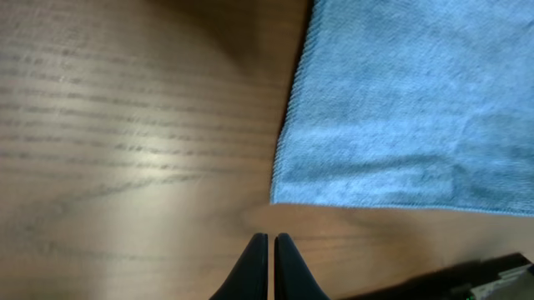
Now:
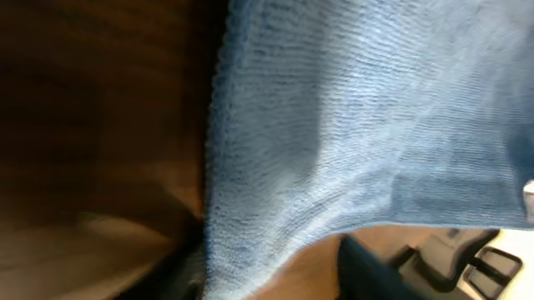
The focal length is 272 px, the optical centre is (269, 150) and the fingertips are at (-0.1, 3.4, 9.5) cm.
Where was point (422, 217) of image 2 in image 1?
[480, 205]
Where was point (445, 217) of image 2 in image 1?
[501, 206]
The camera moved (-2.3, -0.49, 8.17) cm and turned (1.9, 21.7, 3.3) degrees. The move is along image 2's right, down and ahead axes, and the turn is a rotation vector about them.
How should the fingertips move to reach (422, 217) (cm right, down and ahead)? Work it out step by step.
Match in image 1: (480, 205)
Lens distortion: small
Without the rotation = (480, 205) rotated by (-1.9, -21.7, -3.3) degrees = (351, 196)
Disparity in x = 351 - 422 = -71 px
Pixels from centre = 351 - 269 = 82 px
Depth = (focal length × move right - pixels from centre × move ahead) / disparity = (272 × (-2.3) - 82 × 8.17) / (-71) = (-625.6 - 669.94) / (-71) = -1295.54 / (-71) = 18.2 cm
Right of the camera = (x - centre x) × depth / focal length = (422 - 269) × 18.2 / 272 = 10.2 cm
Down from the camera = (y - centre y) × depth / focal length = (217 - 150) × 18.2 / 272 = 4.5 cm
Offset = (right, down, depth) - fingertips = (10.2, 4.5, 18.2) - (-0.1, 3.4, 9.5) = (10.3, 1.1, 8.7) cm
Between the fingers? no
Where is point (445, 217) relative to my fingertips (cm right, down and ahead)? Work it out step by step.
Match in image 1: (501, 206)
Lens distortion: small
Without the rotation = (501, 206) rotated by (-1.9, -21.7, -3.3) degrees = (365, 195)
Disparity in x = 365 - 445 = -80 px
Pixels from centre = 365 - 269 = 96 px
Depth = (focal length × move right - pixels from centre × move ahead) / disparity = (272 × (-2.3) - 96 × 8.17) / (-80) = (-625.6 - 784.32) / (-80) = -1409.92 / (-80) = 17.6 cm
Right of the camera ≈ 11.6 cm
Down from the camera ≈ 4.4 cm
Offset = (right, down, depth) - fingertips = (11.6, 4.4, 17.6) - (-0.1, 3.4, 9.5) = (11.7, 1.0, 8.1) cm
Between the fingers? no
